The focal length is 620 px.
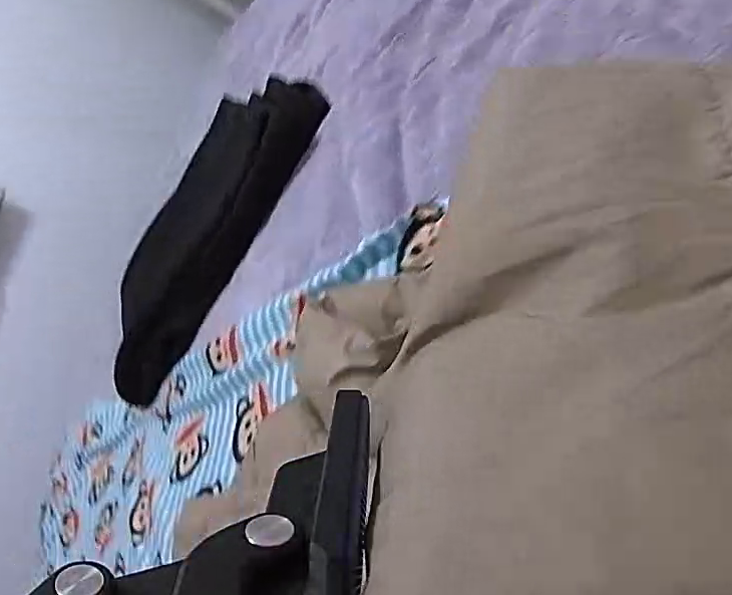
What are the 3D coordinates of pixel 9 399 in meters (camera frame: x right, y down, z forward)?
(-1.040, 0.313, 1.574)

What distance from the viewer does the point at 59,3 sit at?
1.889 m

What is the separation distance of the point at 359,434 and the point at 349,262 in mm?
404

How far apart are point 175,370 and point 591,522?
2.352 ft

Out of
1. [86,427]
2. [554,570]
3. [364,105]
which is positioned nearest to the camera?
[554,570]

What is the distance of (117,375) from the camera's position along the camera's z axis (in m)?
0.805

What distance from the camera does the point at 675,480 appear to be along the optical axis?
0.066 metres

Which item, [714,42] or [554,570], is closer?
[554,570]

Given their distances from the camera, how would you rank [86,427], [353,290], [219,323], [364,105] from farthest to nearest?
[86,427]
[219,323]
[364,105]
[353,290]

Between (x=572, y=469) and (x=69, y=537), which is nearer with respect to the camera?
(x=572, y=469)

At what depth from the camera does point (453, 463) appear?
83mm

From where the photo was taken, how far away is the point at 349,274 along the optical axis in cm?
50.1

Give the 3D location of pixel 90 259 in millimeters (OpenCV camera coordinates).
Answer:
(-884, -112, 1841)

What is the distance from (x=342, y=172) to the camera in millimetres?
641

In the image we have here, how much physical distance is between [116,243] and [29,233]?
0.987 feet

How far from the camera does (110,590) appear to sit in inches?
2.69

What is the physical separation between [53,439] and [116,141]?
101.8 cm

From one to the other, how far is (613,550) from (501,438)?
23mm

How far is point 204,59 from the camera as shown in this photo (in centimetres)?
225.1

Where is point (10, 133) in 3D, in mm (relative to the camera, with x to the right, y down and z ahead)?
(-1164, -511, 1720)

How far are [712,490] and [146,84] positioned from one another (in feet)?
7.631

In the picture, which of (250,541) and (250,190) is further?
(250,190)

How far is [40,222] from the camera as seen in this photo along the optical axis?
5.736ft
